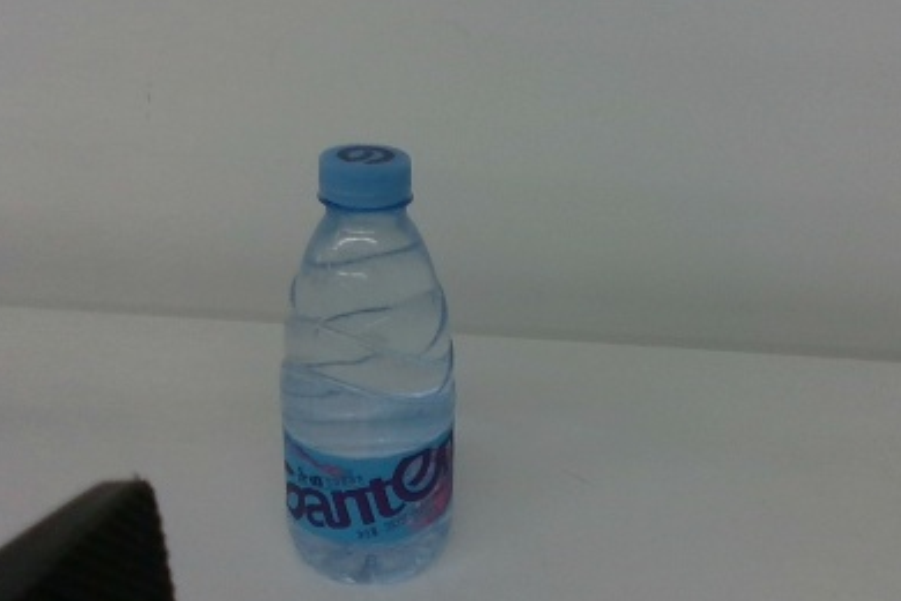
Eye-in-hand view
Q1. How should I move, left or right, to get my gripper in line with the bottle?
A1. Left.

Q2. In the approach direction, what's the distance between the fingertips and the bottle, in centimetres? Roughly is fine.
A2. Approximately 23 cm.

